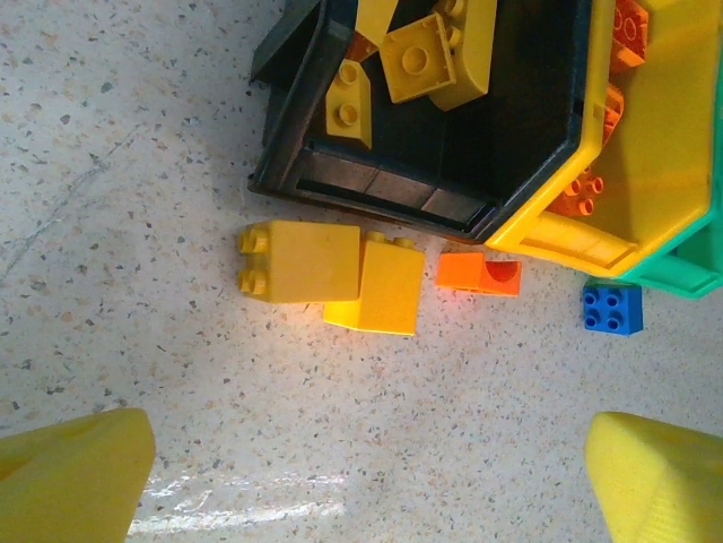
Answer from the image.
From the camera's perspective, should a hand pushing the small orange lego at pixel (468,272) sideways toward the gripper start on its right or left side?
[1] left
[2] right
2
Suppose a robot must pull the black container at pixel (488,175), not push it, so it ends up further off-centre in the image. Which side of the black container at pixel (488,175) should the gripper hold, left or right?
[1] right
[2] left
1
